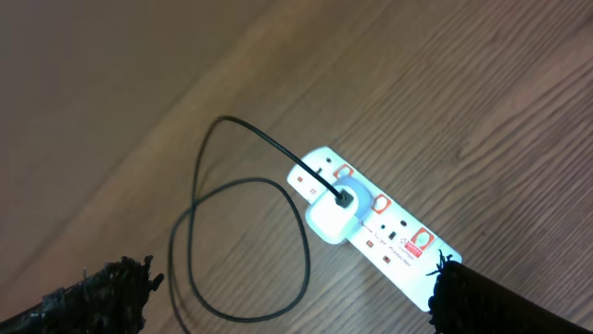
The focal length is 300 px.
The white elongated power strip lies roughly 0.235 meters from the fingertips.
